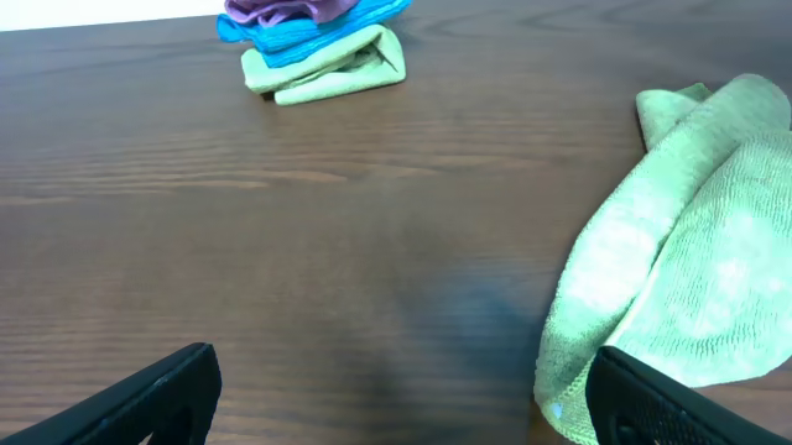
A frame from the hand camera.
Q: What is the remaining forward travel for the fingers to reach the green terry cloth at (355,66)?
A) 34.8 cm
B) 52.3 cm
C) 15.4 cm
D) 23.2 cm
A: A
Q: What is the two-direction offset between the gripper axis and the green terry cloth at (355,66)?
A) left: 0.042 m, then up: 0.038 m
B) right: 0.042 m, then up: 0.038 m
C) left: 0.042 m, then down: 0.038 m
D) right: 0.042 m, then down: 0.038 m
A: A
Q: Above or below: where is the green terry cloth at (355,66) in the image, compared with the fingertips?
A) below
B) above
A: B
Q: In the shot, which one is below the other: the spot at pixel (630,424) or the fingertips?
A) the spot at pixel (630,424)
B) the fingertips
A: A
